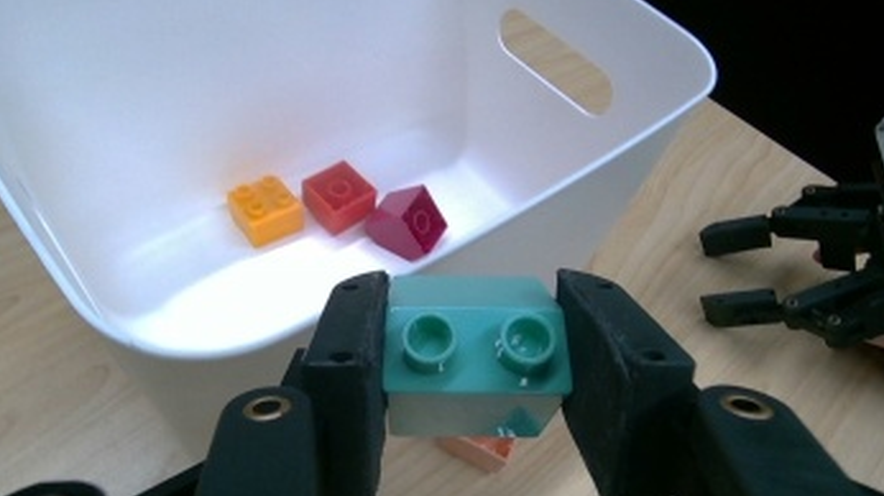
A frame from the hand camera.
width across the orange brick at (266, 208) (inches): 1.3
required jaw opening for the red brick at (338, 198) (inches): 1.5
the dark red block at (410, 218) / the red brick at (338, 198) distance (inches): 1.8
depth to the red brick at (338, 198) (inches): 12.7
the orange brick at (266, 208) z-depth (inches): 12.2
